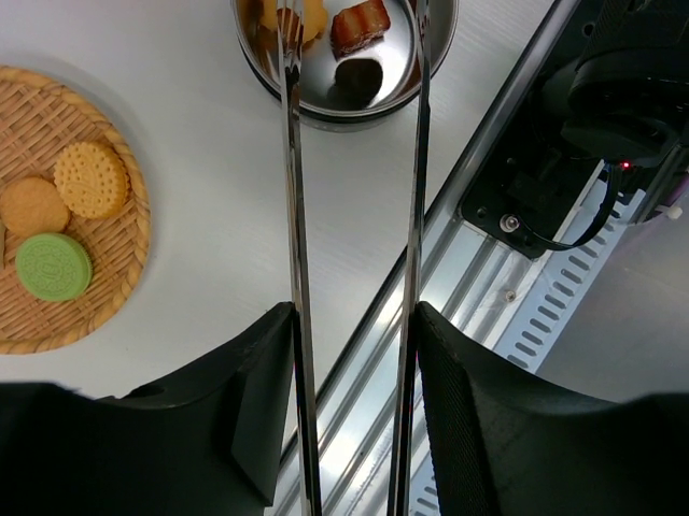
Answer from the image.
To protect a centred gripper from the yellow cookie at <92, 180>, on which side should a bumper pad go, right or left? left
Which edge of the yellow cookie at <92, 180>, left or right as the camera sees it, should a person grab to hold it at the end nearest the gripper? right
